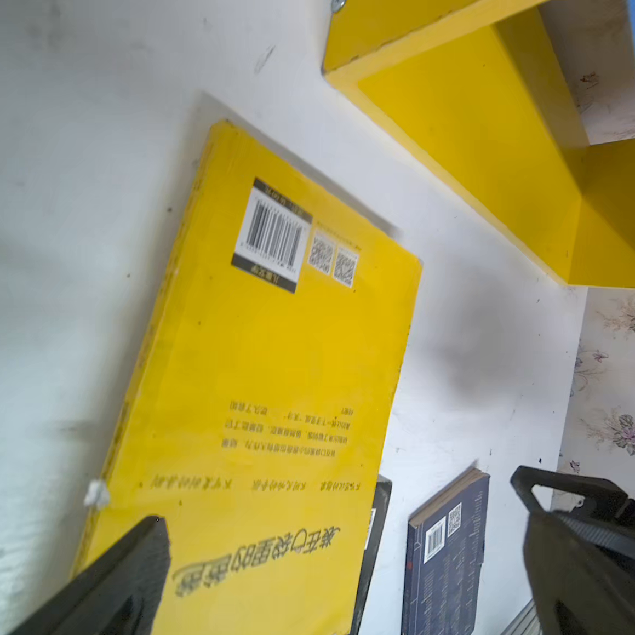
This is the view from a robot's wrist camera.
Q: Is the gripper's aim off the yellow book at (246, 453) by no more than 4 cm? Write 1 for yes and 0 for no.
A: 0
Q: How much left-right adjustment before the fingers are lined up with the navy blue book at (447, 524)? A rough figure will do. Tell me briefly.
A: 10 cm right, roughly.
Q: What advance is still needed to bring the fingertips level with the yellow book at (246, 453)? A rough figure will do. Tell me briefly.
A: Something like 6 cm.
